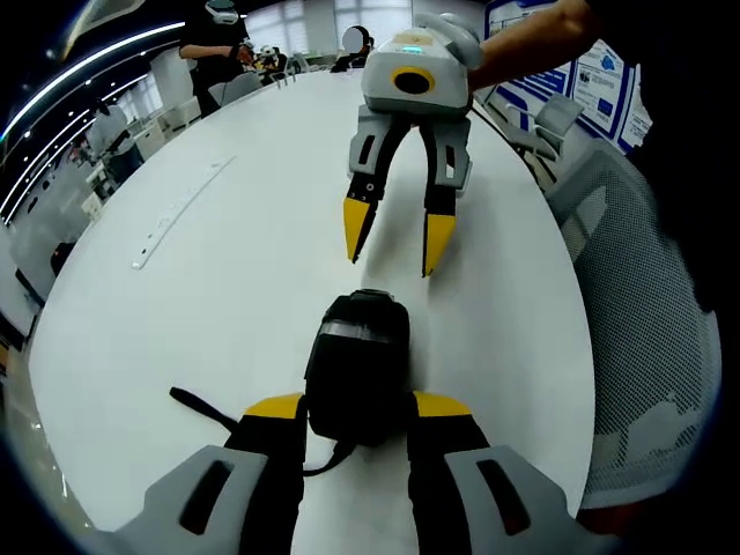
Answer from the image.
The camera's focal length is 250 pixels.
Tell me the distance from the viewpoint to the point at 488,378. 0.170m
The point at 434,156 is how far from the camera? 0.168m
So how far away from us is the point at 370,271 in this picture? 0.232m
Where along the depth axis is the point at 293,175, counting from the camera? 0.341m
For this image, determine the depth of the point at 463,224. 0.265m
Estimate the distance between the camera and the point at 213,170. 0.393m
